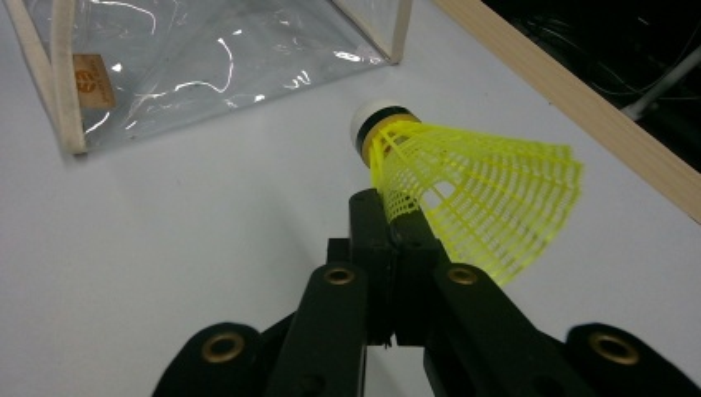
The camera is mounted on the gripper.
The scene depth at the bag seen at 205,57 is 27.6 centimetres.
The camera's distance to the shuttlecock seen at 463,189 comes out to 11.4 centimetres.
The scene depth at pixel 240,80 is 26.8 centimetres.
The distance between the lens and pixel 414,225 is 8.5 centimetres.
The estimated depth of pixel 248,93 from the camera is 26.2 centimetres.
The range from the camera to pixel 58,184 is 20.4 centimetres.
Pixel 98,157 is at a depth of 21.7 centimetres.
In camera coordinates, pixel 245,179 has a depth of 22.5 centimetres.
